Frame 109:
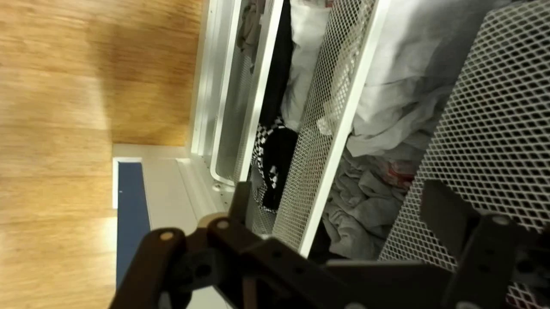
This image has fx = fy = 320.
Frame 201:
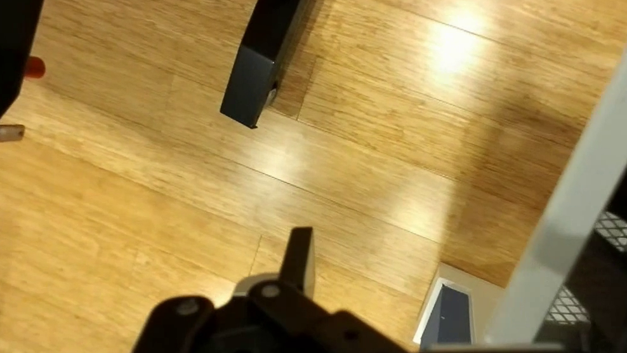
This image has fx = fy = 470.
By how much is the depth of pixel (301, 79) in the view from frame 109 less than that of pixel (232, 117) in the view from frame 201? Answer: 17.8 inches.
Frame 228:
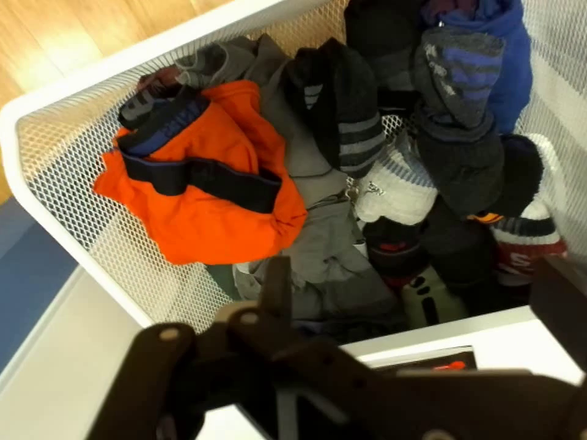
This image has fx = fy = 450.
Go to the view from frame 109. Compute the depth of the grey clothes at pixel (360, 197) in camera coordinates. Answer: 16.4 inches.
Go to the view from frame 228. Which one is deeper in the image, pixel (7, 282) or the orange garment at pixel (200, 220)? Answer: Pixel (7, 282).
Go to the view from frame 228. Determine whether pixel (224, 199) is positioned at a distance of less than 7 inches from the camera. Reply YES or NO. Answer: NO.
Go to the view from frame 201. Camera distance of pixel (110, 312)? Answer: 49.0 inches.
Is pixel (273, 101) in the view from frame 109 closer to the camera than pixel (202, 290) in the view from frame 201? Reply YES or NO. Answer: YES.
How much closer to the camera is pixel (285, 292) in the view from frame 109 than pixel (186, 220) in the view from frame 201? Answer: 41.2 inches.
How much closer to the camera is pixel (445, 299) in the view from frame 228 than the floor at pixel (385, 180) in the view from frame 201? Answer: 18.8 inches.
